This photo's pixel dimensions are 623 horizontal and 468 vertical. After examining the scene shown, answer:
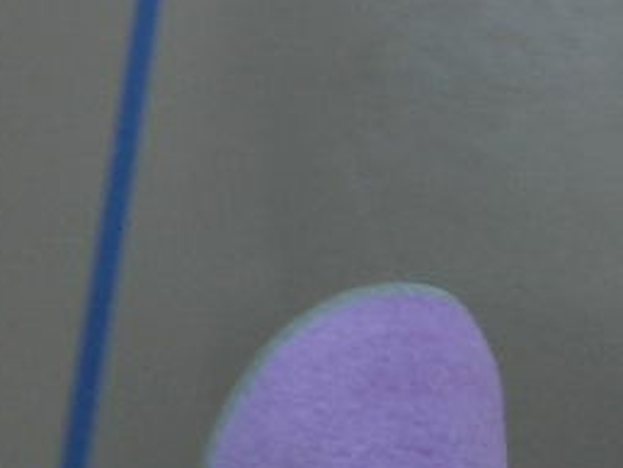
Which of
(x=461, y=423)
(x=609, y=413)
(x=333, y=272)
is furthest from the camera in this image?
(x=333, y=272)

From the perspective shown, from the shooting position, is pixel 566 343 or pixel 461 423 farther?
pixel 566 343

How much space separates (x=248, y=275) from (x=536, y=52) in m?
0.137

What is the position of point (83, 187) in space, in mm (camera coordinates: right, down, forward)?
(-85, -18, 432)

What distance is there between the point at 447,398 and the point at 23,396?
0.243 metres

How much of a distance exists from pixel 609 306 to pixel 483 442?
20.1 cm

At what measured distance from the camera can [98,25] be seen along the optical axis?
0.446 metres

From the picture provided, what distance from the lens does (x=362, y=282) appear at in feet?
1.340

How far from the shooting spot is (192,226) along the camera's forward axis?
422mm

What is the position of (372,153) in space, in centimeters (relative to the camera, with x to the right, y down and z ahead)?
(2.3, -3.0, 41.8)

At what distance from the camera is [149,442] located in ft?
1.336

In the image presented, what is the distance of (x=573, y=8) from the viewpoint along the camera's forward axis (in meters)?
0.419

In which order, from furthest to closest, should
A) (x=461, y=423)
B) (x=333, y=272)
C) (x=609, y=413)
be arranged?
(x=333, y=272)
(x=609, y=413)
(x=461, y=423)

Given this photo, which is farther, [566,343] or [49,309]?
[49,309]

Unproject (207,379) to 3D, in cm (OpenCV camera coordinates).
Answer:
(-3.7, 5.2, 40.9)

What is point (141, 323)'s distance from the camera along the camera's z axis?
417mm

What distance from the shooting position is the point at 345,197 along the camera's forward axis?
41.6 centimetres

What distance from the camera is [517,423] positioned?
1.278 feet

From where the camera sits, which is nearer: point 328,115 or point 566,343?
point 566,343

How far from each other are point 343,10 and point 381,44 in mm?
21

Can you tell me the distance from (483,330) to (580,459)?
0.055 meters

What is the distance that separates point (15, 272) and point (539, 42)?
0.214m

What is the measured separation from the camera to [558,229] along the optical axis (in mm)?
402
